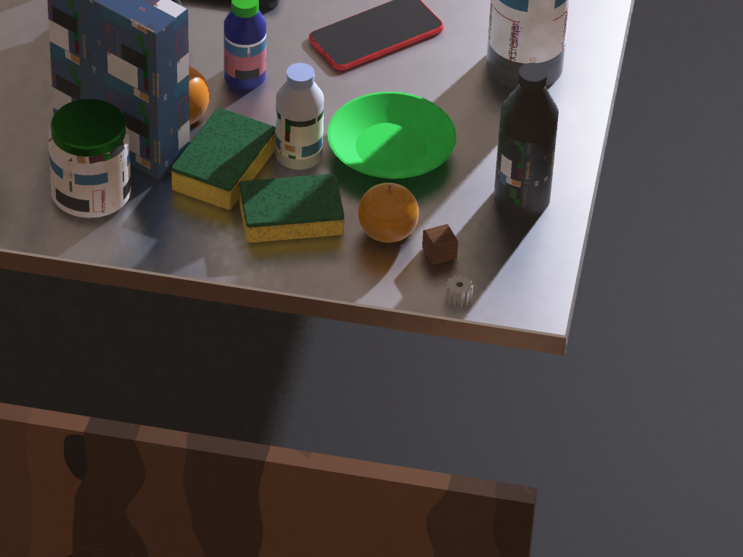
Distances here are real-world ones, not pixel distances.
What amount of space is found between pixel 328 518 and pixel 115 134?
1.847 ft

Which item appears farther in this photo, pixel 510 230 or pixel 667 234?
pixel 667 234

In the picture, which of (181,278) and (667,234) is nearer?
(181,278)

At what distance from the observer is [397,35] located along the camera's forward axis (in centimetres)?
361.3

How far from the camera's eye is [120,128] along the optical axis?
10.969ft

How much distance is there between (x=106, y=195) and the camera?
3.37 metres

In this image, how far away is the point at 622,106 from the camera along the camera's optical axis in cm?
485.5

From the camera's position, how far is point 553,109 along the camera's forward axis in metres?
3.34

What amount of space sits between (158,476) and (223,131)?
576mm

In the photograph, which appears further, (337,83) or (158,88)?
(337,83)

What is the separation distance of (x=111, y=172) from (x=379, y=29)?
0.43 metres

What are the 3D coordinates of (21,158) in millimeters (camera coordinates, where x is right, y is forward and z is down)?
(-383, 3460, -131)

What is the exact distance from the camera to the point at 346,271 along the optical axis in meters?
3.35

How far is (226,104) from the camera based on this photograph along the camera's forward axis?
11.589ft

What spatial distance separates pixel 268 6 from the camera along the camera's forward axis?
3648 mm

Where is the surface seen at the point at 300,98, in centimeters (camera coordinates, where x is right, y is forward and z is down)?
(-7.7, 339.8, -19.4)

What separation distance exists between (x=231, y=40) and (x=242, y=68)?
3.8cm
